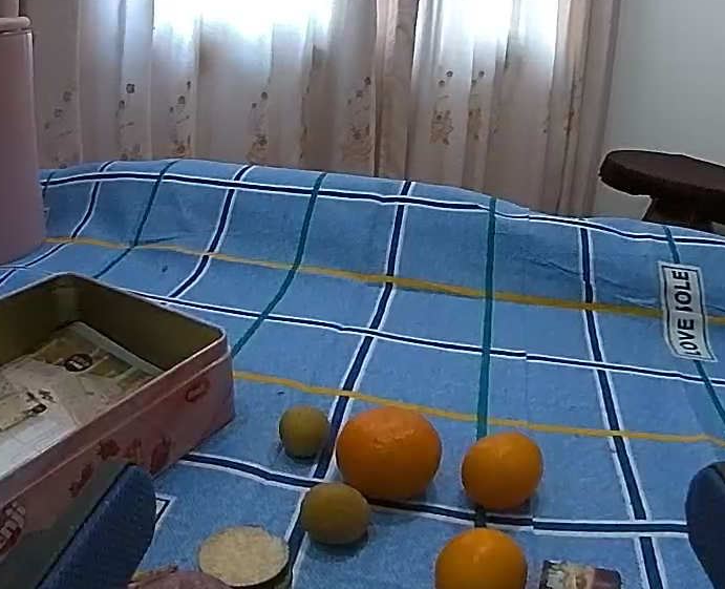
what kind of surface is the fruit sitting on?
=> a blue checked cloth
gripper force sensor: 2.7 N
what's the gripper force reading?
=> 2.7 N
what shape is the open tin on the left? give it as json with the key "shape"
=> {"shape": "rectangular"}
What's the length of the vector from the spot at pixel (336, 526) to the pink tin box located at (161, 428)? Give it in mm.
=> 95 mm.
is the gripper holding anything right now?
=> no, there's nothing held between its fingers.
